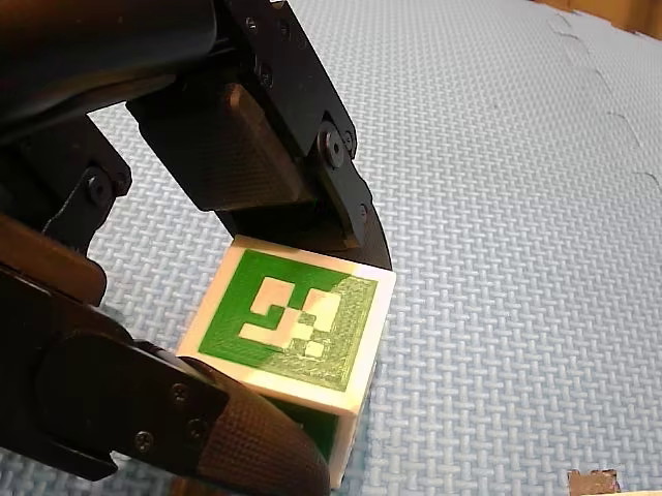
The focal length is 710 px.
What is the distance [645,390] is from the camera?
161 millimetres

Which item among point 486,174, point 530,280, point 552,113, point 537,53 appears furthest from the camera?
point 537,53

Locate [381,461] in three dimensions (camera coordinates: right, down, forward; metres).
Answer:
(0.018, 0.038, 0.141)

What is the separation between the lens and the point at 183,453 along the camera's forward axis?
9.3 centimetres

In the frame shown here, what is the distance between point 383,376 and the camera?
16.0 cm

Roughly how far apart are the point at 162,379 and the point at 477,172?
172 millimetres

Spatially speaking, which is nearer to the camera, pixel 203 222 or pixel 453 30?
pixel 203 222

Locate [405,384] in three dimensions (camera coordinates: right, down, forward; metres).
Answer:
(0.026, 0.024, 0.158)

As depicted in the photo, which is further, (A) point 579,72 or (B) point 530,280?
(A) point 579,72

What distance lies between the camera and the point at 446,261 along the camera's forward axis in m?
0.195

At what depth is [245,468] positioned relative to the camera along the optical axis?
0.320ft

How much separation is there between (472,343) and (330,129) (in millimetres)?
69

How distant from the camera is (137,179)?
21.4 cm

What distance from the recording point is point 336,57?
0.985 feet

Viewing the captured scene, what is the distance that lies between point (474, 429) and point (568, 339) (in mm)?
45

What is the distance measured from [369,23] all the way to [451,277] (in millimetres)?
203

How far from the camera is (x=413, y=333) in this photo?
0.563 ft
